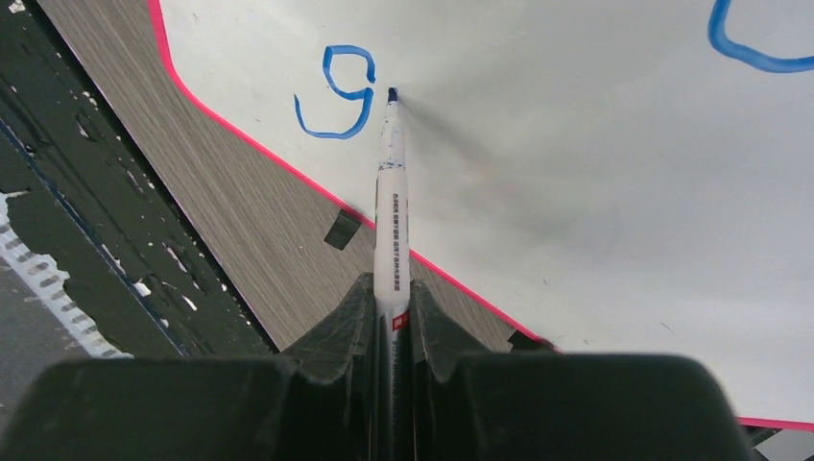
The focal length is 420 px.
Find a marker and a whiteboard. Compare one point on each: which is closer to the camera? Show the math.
Marker: pixel (391, 427), depth ≈ 9.6 cm
Whiteboard: pixel (611, 115), depth ≈ 11.7 cm
Depths: 9.6 < 11.7
Answer: marker
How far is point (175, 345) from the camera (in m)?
0.304
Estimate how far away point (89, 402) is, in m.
0.032
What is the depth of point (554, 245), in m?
0.178
